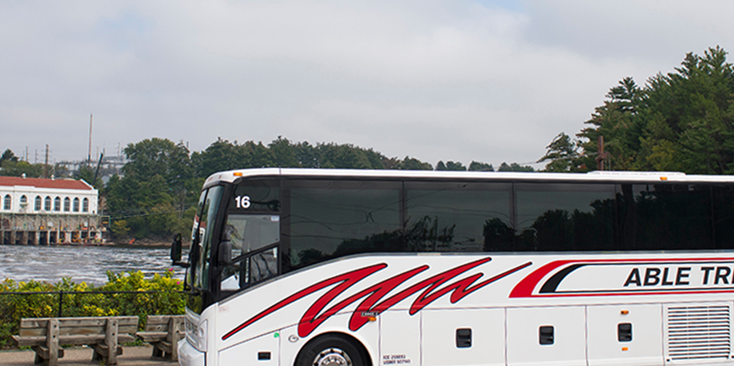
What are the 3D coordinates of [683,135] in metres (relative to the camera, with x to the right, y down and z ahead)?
(29.51, -4.42, 73.89)

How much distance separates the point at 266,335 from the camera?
1026 centimetres

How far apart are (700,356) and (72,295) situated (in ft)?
41.3

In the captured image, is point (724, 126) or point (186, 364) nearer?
point (186, 364)

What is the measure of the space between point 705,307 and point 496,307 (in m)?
3.34

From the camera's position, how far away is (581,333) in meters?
11.4

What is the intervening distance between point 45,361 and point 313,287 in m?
6.35

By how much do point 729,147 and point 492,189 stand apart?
2121 inches

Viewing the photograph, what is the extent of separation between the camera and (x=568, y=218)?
11.4 m

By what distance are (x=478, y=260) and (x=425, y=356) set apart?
1502 millimetres

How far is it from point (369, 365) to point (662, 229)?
479 centimetres

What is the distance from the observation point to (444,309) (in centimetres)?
1083

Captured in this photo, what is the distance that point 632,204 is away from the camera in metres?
11.7

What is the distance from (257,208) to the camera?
10.3 m

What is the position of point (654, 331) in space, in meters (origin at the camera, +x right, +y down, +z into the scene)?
(4.19, 2.17, 11.62)

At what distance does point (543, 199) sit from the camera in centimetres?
1132

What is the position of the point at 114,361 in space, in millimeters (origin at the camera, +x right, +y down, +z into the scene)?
(-4459, 3157, 14008)

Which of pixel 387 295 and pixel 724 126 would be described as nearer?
pixel 387 295

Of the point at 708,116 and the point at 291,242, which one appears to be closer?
the point at 291,242

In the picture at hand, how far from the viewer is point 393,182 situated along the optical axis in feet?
35.4

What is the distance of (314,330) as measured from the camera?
1040 centimetres
